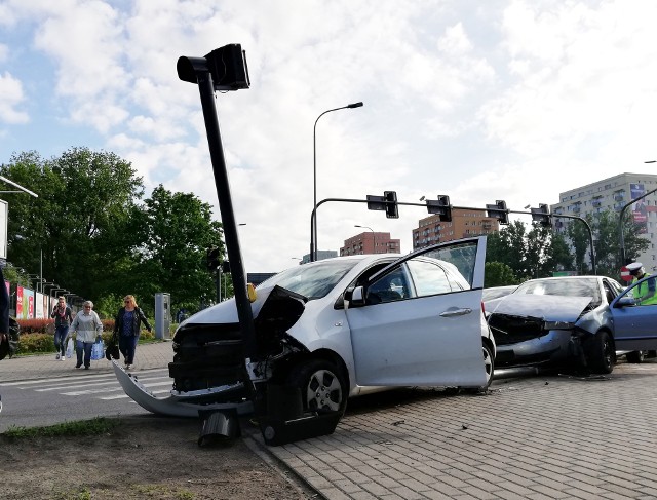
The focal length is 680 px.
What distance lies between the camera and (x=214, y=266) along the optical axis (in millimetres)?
21156

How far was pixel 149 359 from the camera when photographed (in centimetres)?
1880

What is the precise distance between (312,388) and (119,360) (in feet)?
41.7

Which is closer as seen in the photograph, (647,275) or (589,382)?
(589,382)

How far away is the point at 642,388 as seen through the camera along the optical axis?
873cm

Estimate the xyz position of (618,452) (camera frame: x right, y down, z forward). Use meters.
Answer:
(2.20, 1.53, 5.14)

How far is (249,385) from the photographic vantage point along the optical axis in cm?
607

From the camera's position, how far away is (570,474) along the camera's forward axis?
4.50 m

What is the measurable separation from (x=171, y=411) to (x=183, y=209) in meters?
48.7

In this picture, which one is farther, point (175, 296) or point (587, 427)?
point (175, 296)

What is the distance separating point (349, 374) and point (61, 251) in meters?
56.4

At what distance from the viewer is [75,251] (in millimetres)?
57594

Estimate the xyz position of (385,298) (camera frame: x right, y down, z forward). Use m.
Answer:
(0.59, 0.50, 6.99)

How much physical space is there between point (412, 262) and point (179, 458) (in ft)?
10.4

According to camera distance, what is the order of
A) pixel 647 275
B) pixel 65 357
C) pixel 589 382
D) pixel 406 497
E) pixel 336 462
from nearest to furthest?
pixel 406 497 → pixel 336 462 → pixel 589 382 → pixel 647 275 → pixel 65 357

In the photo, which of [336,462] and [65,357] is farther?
[65,357]

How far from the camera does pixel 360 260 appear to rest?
25.0 feet

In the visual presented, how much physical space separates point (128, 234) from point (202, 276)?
7.21 meters

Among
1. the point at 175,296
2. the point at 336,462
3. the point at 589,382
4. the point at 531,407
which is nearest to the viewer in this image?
the point at 336,462

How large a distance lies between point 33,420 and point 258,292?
331 cm

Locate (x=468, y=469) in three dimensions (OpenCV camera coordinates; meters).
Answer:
(0.97, 1.52, 4.70)

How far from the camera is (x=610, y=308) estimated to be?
10.8m

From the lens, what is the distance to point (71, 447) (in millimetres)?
5680
